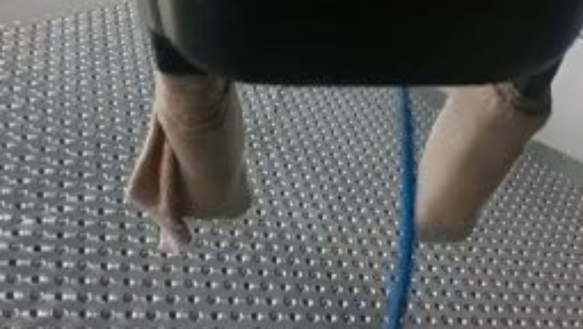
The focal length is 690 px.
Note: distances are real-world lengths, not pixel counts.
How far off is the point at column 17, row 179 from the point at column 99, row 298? 13.0 centimetres
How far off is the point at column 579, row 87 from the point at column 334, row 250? 92.0 centimetres
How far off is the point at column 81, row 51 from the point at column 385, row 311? 40.5 centimetres
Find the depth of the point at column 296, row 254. 54.9 centimetres.
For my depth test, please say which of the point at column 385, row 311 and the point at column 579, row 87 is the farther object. The point at column 579, row 87, by depth.
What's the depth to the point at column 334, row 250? Close to 57.0 centimetres.
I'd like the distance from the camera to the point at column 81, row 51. Close to 70.5 centimetres.
